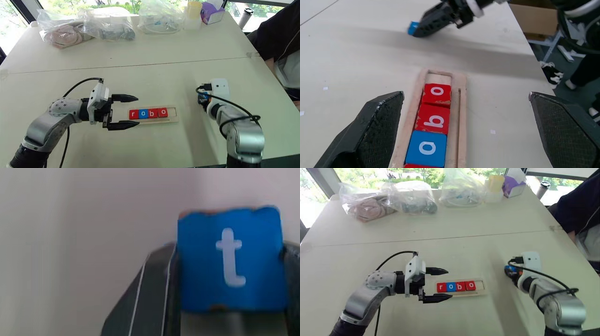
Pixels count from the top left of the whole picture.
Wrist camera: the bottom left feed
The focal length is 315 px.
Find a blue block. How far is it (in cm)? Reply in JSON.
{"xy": [231, 259], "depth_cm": 9.5}
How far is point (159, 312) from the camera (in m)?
0.066
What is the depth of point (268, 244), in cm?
9.4
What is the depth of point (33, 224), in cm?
11.4
